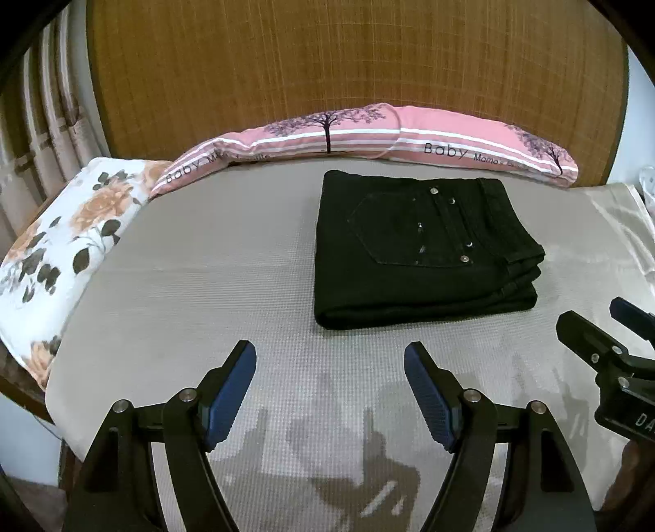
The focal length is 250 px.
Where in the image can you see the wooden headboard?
(327, 61)

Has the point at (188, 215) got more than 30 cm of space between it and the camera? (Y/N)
Y

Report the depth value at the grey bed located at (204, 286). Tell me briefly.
It's about 28.1 cm away.

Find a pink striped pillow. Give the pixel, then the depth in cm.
(450, 143), 41.4 cm

